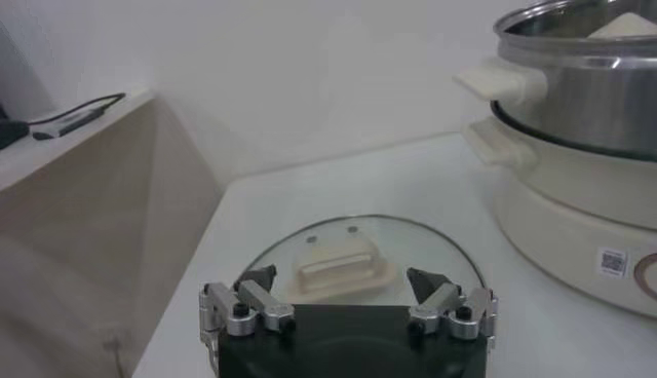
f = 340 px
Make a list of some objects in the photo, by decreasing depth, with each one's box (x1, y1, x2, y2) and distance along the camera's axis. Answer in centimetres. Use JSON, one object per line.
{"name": "black plastic device", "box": [32, 108, 105, 141], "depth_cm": 40.8}
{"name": "glass pot lid", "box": [245, 215, 486, 306], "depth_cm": 33.3}
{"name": "stainless steel steamer pot", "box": [461, 0, 657, 161], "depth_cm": 23.3}
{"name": "white electric cooker", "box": [456, 0, 657, 316], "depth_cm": 22.7}

